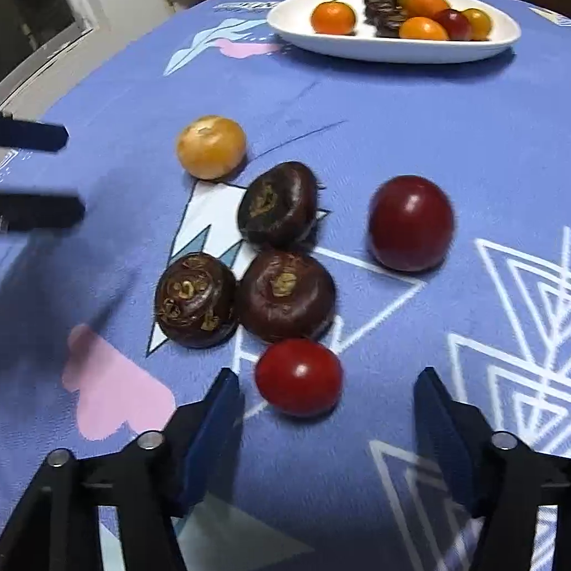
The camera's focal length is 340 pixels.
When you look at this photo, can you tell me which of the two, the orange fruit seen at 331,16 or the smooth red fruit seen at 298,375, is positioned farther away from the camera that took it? The orange fruit.
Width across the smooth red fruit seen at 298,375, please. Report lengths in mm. Approximately 31mm.
